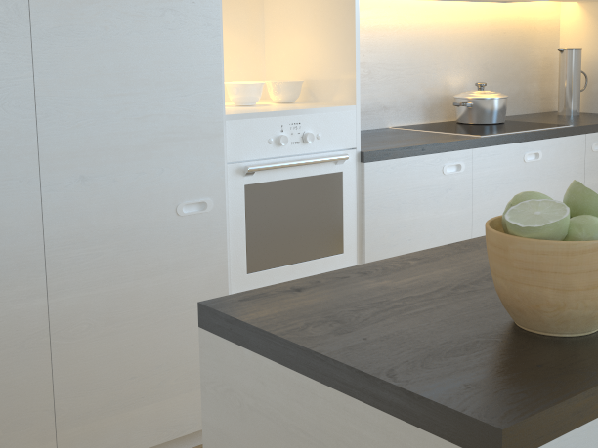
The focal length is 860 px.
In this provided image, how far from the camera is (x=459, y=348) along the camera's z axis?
1.13 m

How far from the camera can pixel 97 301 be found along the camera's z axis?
102 inches

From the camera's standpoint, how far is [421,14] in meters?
4.03

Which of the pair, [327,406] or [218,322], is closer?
[327,406]

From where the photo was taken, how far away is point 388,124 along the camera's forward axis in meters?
4.00

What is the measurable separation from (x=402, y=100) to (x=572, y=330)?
117 inches

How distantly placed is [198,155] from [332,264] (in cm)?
72

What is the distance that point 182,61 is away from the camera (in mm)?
2631

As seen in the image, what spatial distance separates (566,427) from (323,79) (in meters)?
2.40

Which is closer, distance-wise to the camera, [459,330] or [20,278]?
[459,330]

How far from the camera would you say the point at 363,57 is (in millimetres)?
3847

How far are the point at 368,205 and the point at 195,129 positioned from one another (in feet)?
2.62

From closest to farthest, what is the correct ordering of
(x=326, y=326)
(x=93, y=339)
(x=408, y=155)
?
(x=326, y=326) → (x=93, y=339) → (x=408, y=155)

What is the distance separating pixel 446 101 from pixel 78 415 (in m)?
2.41

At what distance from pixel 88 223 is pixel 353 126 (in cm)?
105

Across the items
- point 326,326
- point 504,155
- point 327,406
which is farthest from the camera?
point 504,155

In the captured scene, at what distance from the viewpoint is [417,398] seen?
992 mm

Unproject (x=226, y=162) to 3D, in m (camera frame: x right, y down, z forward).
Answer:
(-0.23, -0.20, 2.81)

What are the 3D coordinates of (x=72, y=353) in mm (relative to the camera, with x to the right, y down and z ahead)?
(-653, 374, 2568)

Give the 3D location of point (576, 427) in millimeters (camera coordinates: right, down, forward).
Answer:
(316, 231, 985)

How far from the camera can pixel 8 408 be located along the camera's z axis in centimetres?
247

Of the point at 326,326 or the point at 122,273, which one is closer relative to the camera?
the point at 326,326

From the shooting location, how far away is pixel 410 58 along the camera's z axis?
4.03 m
